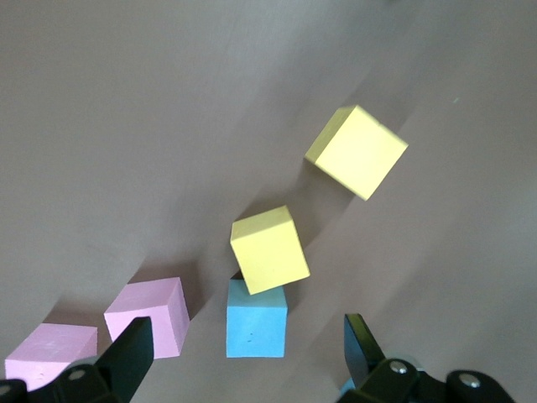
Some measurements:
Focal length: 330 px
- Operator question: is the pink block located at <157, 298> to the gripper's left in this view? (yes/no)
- yes
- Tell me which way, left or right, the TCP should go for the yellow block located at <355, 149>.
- right
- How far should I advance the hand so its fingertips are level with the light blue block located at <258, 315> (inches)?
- around 5.7 in
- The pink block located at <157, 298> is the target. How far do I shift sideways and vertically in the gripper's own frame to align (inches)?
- left 4.0 in, down 2.2 in
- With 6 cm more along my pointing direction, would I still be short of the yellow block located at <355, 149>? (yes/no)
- yes
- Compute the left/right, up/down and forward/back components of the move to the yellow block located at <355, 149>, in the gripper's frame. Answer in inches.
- right 3.4 in, up 3.6 in, forward 5.3 in
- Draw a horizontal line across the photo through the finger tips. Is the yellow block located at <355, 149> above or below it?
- above
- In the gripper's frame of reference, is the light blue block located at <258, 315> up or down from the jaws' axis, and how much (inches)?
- down 2.6 in
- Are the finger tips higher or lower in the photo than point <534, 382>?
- higher
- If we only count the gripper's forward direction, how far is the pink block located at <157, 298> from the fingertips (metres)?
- around 0.160 m
